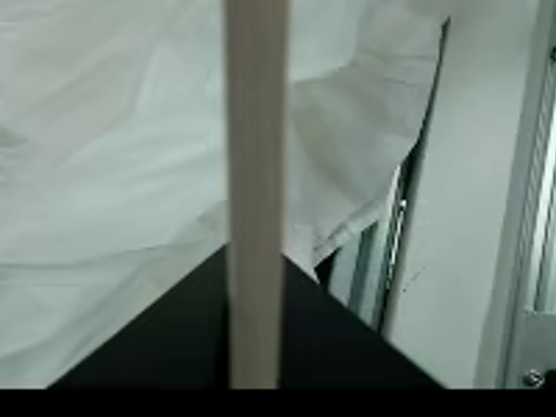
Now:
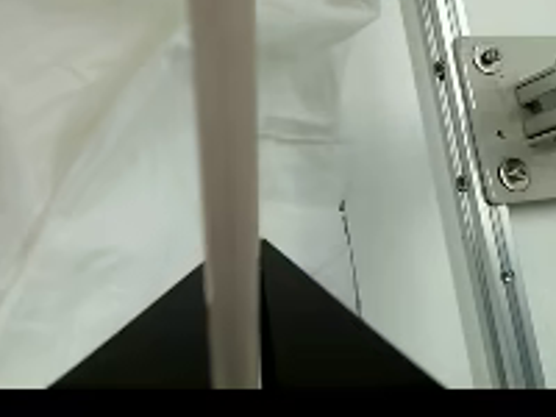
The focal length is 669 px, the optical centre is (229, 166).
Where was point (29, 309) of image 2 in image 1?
[185, 24]
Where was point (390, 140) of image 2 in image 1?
[500, 1]
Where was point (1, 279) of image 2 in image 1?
out of view
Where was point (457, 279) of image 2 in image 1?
[520, 126]
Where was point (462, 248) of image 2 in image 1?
[534, 105]
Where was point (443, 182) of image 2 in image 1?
[536, 48]
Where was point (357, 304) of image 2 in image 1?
[426, 112]
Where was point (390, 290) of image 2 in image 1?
[458, 113]
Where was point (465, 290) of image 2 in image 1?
[524, 137]
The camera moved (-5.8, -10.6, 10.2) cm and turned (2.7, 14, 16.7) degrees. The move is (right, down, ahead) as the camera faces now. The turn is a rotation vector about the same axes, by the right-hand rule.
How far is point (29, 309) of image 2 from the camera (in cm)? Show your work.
In image 1: (185, 24)
Lens distortion: small
Without the rotation = (185, 24) rotated by (-2.7, -14, -16.7) degrees = (-19, 93)
Parallax in y = 93 - 309 = -216 px
Pixels from centre = 93 - 166 = -73 px
Depth = (focal length * move down - pixels from centre * move ahead) / parallax = (669 * (-10.6) - (-73) * 10.2) / (-216) = (-7091.4 - (-744.6)) / (-216) = -6346.8 / (-216) = 29.4 cm
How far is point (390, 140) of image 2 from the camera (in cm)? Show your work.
In image 1: (500, 1)
Lens distortion: small
Without the rotation = (500, 1) rotated by (-2.7, -14, -16.7) degrees = (275, -1)
Parallax in y = -1 - 140 = -141 px
Pixels from centre = -1 - 166 = -167 px
Depth = (focal length * move down - pixels from centre * move ahead) / parallax = (669 * (-10.6) - (-167) * 10.2) / (-141) = (-7091.4 - (-1703.4)) / (-141) = -5388 / (-141) = 38.2 cm
